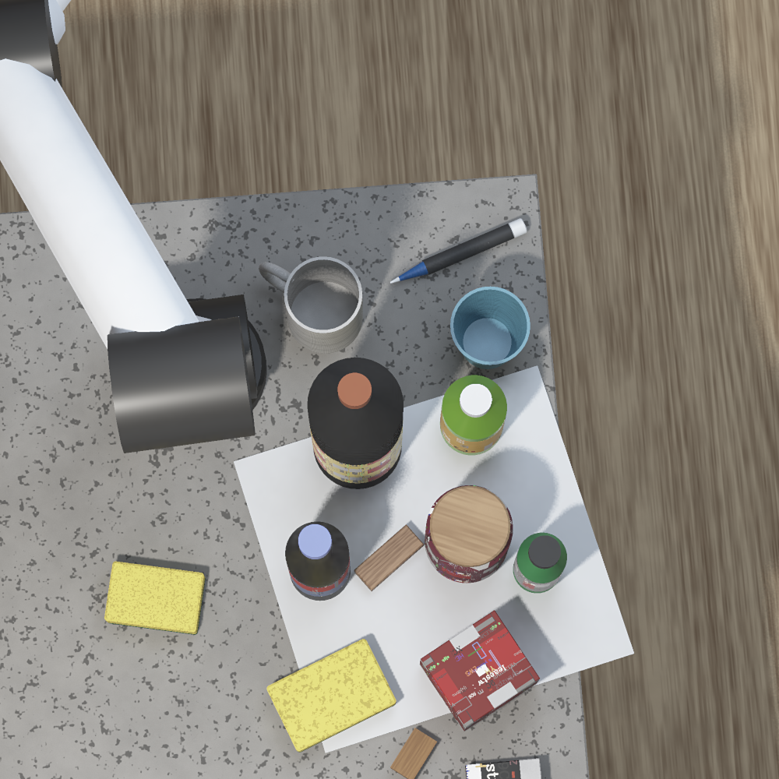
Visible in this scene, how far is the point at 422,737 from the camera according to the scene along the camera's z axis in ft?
9.233

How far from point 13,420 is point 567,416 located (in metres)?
0.857

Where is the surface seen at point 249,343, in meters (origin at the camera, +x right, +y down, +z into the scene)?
(-0.133, -0.043, 2.766)

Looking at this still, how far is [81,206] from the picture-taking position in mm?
2489

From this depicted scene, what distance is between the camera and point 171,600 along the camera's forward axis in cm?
282.2

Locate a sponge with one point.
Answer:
(331,695)

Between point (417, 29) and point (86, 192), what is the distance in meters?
1.170

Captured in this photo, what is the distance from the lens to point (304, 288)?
2904mm

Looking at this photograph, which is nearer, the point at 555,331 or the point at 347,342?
the point at 347,342

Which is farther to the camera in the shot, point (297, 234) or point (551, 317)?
point (551, 317)

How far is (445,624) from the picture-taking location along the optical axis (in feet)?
9.340

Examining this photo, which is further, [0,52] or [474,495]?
[474,495]

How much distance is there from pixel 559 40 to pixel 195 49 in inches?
17.70

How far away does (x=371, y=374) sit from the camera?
8.598ft

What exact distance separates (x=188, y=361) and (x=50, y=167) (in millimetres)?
237

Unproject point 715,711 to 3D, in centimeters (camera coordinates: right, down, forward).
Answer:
(38.7, 38.2, 344.5)

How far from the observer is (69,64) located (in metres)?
3.585

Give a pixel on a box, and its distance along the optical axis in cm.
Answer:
(479, 671), 277.2 cm

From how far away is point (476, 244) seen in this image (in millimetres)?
2900
